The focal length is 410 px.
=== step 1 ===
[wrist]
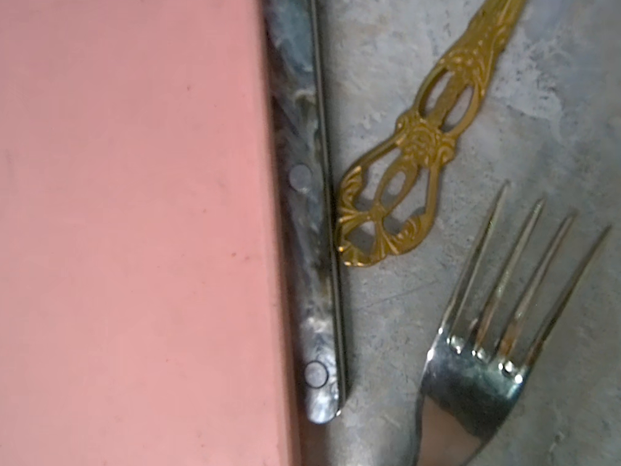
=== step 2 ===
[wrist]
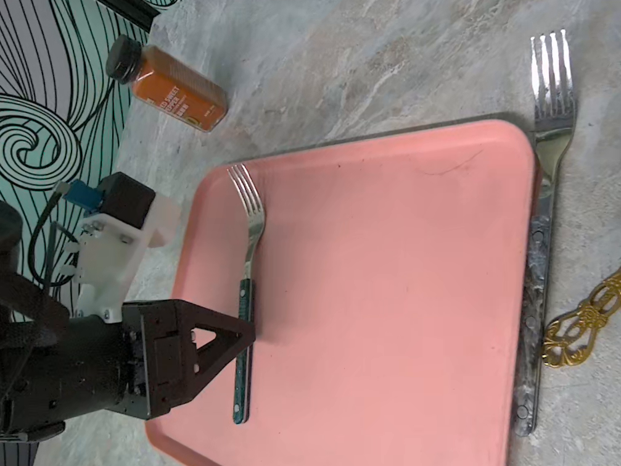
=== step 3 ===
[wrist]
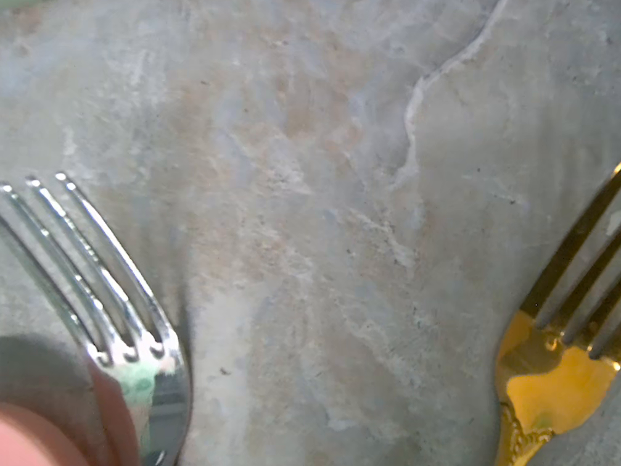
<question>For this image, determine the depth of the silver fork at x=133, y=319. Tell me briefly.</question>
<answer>4.3 inches or so.</answer>
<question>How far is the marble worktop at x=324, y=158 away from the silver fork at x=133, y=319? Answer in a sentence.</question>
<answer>I'd say 2.3 inches.</answer>
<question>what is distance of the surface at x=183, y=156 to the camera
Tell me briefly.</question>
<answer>Depth: 4.2 inches.</answer>
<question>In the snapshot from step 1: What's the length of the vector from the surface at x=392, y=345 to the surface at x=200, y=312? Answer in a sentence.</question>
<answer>It's about 2.0 inches.</answer>
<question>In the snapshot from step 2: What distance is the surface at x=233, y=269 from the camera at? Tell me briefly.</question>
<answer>16.2 inches.</answer>
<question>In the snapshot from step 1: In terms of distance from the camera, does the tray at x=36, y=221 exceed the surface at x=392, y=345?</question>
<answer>yes</answer>
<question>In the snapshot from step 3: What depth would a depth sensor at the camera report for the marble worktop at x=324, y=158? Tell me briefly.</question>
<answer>Maybe 3.9 inches.</answer>
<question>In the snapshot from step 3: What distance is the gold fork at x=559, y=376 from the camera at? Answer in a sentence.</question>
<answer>The camera is 3.1 inches from the gold fork at x=559, y=376.</answer>
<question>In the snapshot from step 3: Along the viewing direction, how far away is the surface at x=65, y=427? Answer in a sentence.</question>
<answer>It's about 4.5 inches away.</answer>
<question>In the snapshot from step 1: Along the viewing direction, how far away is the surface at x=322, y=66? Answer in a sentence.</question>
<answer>I'd estimate 4.0 inches.</answer>
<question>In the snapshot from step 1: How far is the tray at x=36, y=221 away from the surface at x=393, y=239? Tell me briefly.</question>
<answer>Roughly 3.7 inches in a straight line.</answer>
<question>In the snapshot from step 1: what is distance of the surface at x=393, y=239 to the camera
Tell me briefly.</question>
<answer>Roughly 3.9 inches from the viewpoint.</answer>
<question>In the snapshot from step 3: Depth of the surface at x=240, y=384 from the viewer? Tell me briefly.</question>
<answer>Maybe 4.0 inches.</answer>
